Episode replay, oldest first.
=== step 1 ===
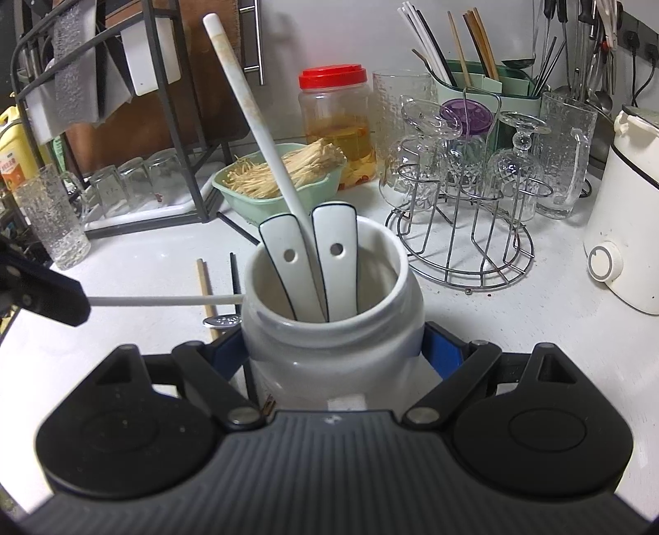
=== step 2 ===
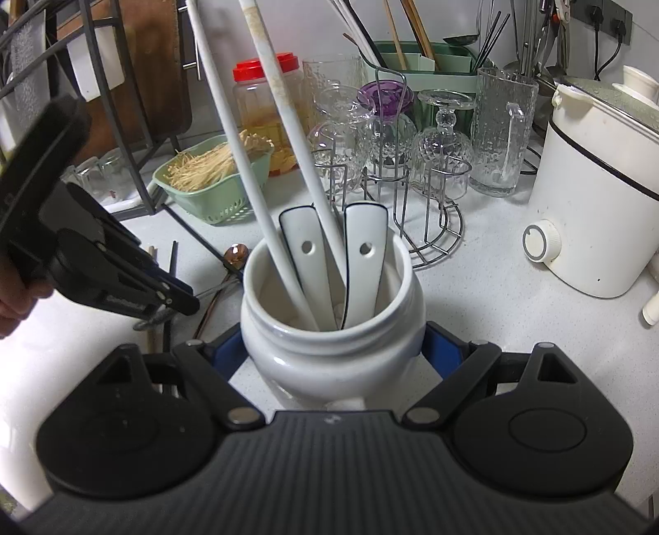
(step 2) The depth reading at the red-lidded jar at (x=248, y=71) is 33.2cm.
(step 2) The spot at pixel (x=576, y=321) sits 21.1cm from the camera.
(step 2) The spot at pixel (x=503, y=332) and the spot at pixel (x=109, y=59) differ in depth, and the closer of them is the spot at pixel (x=503, y=332).
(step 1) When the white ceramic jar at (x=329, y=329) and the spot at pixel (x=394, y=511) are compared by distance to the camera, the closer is the spot at pixel (x=394, y=511).
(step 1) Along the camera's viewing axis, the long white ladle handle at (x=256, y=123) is 11.0cm out.
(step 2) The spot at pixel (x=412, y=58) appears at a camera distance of 34.9cm.
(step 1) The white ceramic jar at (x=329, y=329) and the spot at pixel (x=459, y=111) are 27.7cm apart.
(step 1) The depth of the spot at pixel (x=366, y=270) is 13.2cm.
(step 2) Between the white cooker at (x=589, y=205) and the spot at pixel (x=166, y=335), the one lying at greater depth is the spot at pixel (x=166, y=335).
